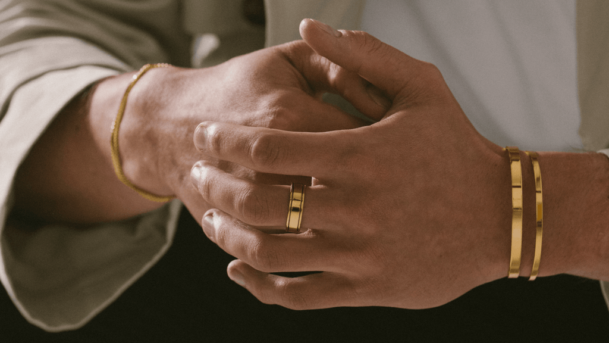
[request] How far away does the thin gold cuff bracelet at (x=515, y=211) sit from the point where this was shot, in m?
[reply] 0.213m
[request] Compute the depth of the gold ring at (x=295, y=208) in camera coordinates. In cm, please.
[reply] 20.5cm
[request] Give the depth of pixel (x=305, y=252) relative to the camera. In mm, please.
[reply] 212mm
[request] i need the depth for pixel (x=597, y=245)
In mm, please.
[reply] 227mm
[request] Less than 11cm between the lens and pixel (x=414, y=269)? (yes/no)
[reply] no
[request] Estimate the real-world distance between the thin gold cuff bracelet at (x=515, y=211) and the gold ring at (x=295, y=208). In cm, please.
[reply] 10.3cm
